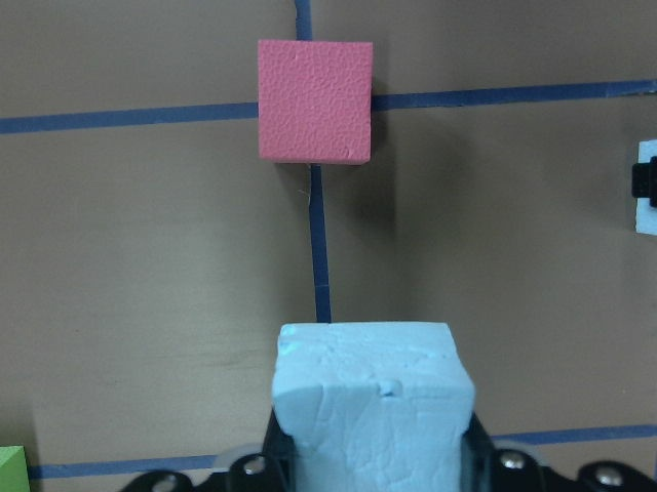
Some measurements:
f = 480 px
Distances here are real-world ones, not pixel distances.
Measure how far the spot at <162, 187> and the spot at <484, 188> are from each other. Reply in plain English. Straight-line distance, the spot at <162, 187> to the spot at <484, 188>: 21.1 cm.
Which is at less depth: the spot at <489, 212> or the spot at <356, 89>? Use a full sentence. In this photo, of the spot at <489, 212> and the spot at <356, 89>, the one closer to the camera is the spot at <356, 89>.
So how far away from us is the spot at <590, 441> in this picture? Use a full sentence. From where the picture was taken, the spot at <590, 441> is about 34.0 cm away.
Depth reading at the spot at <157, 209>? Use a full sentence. In this image, the depth of the spot at <157, 209> is roughly 31.2 cm.
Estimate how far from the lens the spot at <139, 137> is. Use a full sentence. Along the camera's viewing axis, the spot at <139, 137> is 30.6 cm out.
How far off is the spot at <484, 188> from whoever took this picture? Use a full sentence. The spot at <484, 188> sits 31.4 cm from the camera.
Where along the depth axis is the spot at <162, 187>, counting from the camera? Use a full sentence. The depth at the spot at <162, 187> is 31.0 cm.
